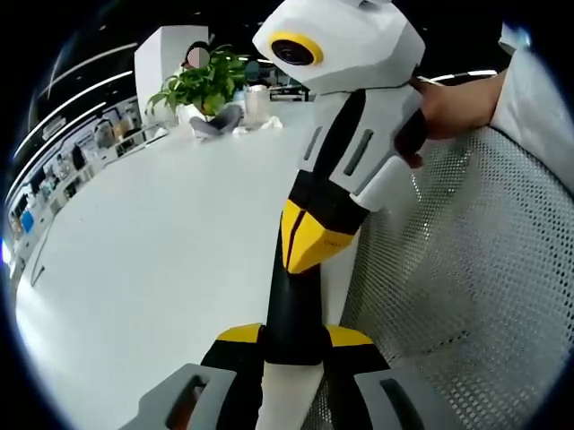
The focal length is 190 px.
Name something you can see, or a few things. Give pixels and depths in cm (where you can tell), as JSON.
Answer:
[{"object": "black remote", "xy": [294, 305], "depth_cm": 11.6}, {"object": "white worktop", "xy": [161, 233], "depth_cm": 19.8}, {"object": "mesh chair", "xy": [467, 287]}]

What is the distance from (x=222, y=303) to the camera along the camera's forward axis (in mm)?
140

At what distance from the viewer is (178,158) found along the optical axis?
0.397m

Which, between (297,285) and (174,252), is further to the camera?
(174,252)

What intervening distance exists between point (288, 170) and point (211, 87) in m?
0.455

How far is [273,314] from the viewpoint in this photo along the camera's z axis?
11.6cm

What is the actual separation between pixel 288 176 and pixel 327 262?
0.554 ft

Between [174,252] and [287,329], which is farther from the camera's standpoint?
[174,252]

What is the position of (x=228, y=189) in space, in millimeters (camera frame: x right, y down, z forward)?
(-102, -61, 264)

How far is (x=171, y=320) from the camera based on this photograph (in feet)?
0.404

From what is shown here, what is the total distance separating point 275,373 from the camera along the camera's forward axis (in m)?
0.102

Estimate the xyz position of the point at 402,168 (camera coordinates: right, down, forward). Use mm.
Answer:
(44, -26, 67)

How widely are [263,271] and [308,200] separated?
85mm

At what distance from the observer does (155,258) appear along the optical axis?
0.170m

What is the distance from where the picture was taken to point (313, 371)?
102mm

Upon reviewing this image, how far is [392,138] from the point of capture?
0.062 metres

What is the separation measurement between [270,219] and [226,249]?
0.061 m

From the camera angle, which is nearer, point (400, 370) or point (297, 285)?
point (400, 370)
